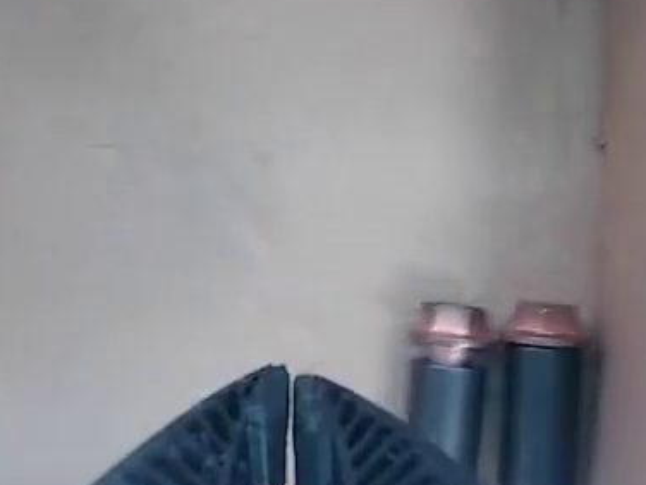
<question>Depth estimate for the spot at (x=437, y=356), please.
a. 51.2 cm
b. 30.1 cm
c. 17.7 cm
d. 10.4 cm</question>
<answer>c</answer>
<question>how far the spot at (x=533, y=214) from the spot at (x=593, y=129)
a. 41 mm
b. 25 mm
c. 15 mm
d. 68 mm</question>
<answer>b</answer>
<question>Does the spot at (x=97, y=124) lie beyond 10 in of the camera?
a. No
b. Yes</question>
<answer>a</answer>
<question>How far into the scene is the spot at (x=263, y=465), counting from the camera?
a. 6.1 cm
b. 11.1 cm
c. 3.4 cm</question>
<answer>b</answer>
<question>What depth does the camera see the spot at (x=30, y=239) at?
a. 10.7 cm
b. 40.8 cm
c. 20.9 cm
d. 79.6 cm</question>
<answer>c</answer>
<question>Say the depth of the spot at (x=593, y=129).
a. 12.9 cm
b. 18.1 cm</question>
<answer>b</answer>
